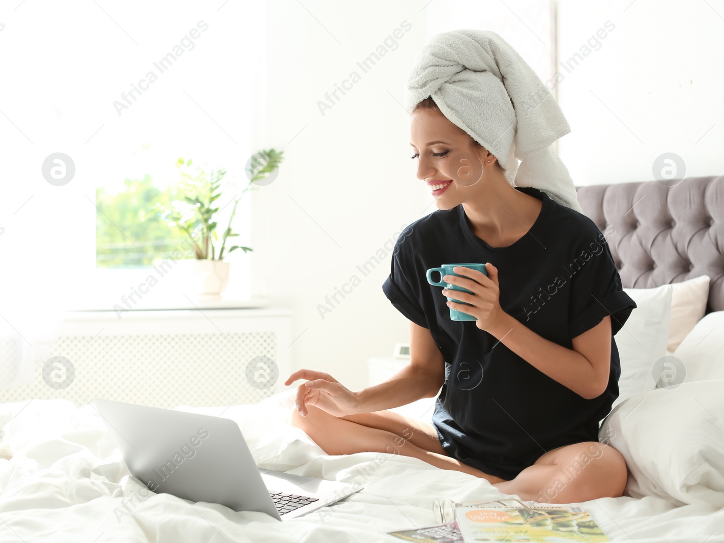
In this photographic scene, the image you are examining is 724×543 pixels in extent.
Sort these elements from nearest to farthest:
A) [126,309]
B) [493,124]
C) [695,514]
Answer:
[695,514], [493,124], [126,309]

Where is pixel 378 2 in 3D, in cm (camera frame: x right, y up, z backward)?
(9, 137, -351)

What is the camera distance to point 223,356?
3.12 meters

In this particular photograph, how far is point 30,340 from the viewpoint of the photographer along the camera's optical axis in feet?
8.99

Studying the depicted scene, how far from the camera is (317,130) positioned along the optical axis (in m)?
3.41

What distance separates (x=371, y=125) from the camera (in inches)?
138

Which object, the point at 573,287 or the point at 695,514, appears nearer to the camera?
the point at 695,514

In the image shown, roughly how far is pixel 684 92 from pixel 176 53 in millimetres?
2268

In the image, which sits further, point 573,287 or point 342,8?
point 342,8

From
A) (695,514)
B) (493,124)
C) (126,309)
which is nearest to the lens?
(695,514)

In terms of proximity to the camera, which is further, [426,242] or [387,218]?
[387,218]

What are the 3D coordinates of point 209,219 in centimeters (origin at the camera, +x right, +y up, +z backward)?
(-69, 24, -310)

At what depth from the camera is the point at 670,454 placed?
1.18m

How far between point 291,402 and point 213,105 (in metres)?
2.01

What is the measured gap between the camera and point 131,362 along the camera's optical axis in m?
2.98

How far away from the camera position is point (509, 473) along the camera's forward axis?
4.70 ft

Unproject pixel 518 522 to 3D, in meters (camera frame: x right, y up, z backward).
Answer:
(0.23, -0.38, -1.04)

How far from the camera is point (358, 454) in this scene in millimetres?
1413

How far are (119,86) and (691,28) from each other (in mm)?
2435

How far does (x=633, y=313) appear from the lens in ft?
6.11

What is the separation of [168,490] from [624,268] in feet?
5.43

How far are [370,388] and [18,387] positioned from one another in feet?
6.28

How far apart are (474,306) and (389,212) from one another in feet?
7.72
